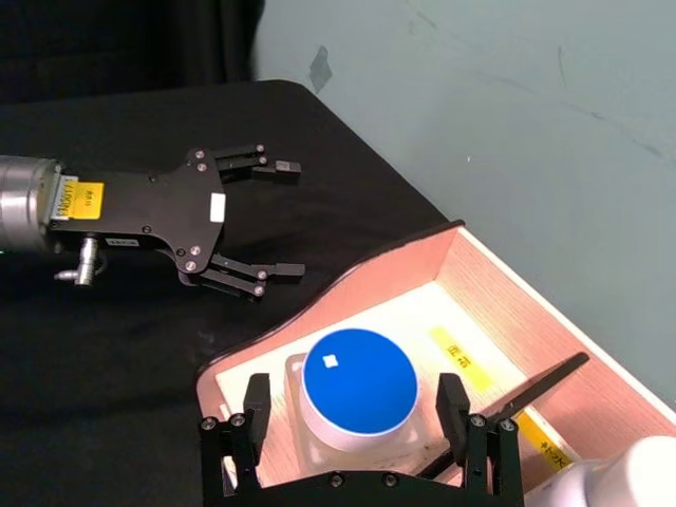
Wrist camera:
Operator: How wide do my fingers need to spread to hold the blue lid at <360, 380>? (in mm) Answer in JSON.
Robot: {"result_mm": 51}
